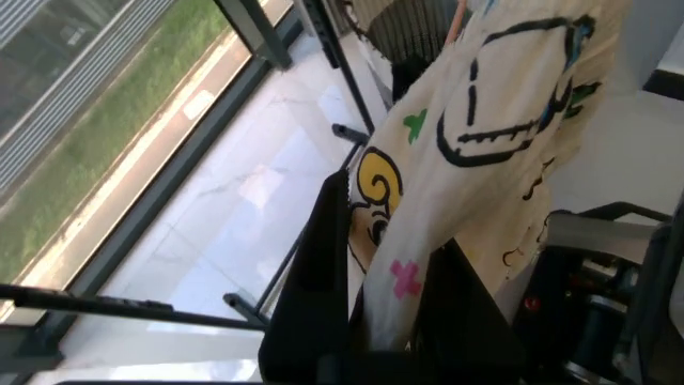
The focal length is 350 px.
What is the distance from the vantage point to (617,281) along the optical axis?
0.717 metres

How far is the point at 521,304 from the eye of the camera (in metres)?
0.802
